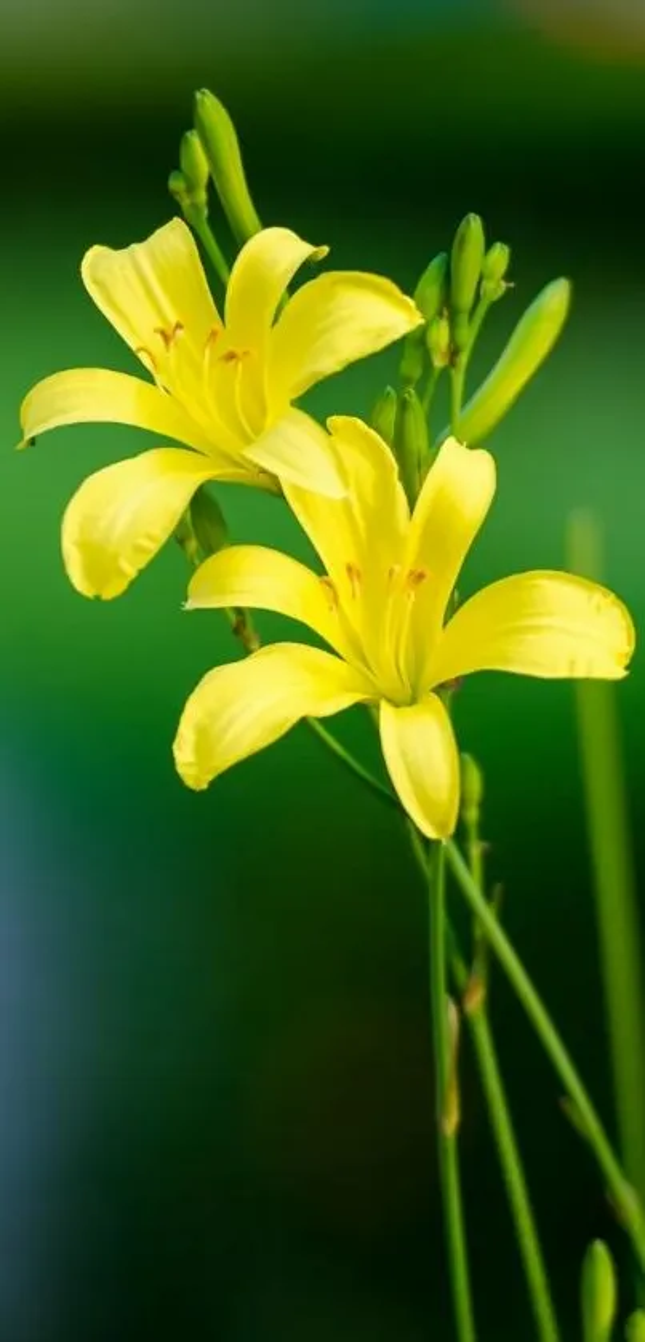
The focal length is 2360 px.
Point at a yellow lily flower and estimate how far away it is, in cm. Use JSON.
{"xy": [389, 623], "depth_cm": 48.2}
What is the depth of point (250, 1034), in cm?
53.8
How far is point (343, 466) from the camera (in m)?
0.479
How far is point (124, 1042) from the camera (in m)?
0.543
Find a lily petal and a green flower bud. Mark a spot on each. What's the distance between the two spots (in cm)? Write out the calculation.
Lily petal: at (357, 530), depth ≈ 48.5 cm
Green flower bud: at (517, 362), depth ≈ 51.9 cm
Difference in the image plane ≈ 5.3 cm
Depth difference = 51.9 − 48.5 = 3.4 cm
Straight-line distance = √(difference in the image plane² + depth difference²) = √(5.3² + 3.4²) = 6.3 cm
